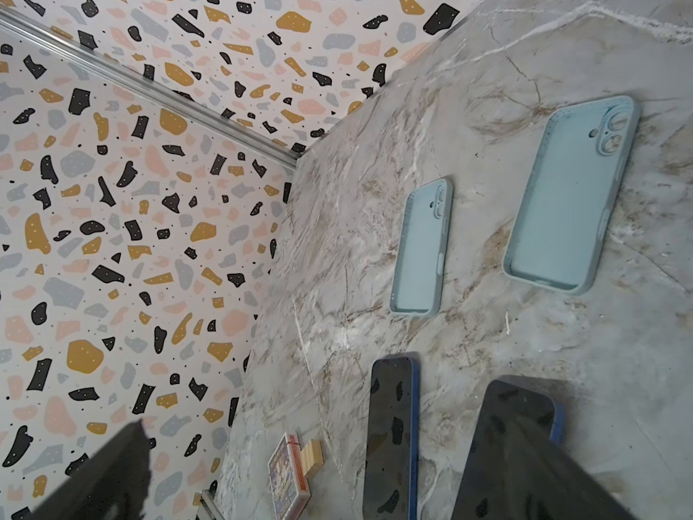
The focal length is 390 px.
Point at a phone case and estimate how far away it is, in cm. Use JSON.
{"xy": [553, 246], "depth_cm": 31.6}
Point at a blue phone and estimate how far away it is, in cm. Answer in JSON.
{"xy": [395, 372], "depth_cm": 41.2}
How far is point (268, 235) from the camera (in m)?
0.97
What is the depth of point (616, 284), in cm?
26.8
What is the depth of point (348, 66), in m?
0.72
